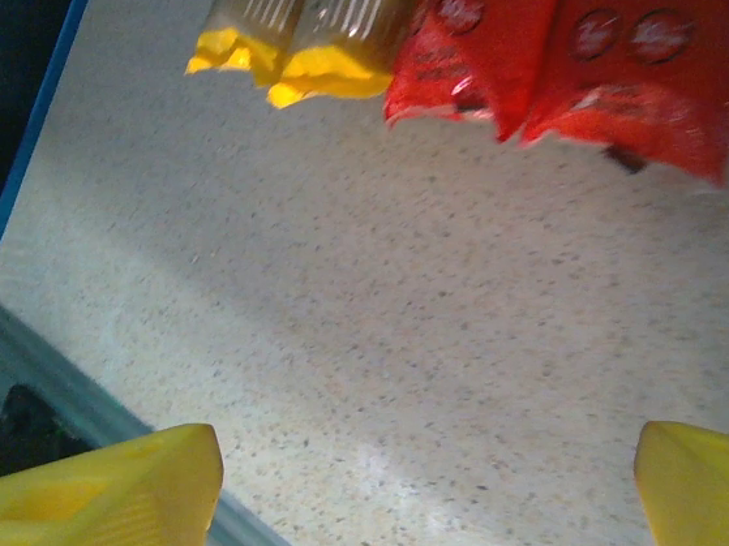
(1) Distance and direction, both horizontal and vertical, from the gripper's aim to the red pack at (x=471, y=57) in mm? Answer in JSON. Count right and down as positive.
Solution: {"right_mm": 19, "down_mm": -54}
(2) how far in front of the tool tip is the red pack at (x=471, y=57), along the approach
(Unit: mm) Answer in JSON.
Solution: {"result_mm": 158}
